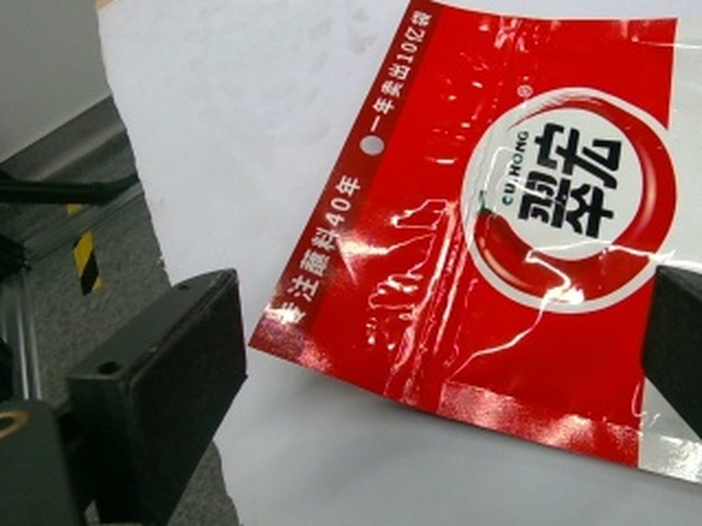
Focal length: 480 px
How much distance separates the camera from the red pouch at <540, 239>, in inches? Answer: About 5.4 in from the camera.
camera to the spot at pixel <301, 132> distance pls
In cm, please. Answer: It's about 20.8 cm away.
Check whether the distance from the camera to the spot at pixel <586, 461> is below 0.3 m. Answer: Yes
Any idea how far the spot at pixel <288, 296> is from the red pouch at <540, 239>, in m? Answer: They're about 0.076 m apart.
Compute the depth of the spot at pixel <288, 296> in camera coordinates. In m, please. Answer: 0.137 m.
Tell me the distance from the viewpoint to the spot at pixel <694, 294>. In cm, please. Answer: Somewhere near 7.6 cm.
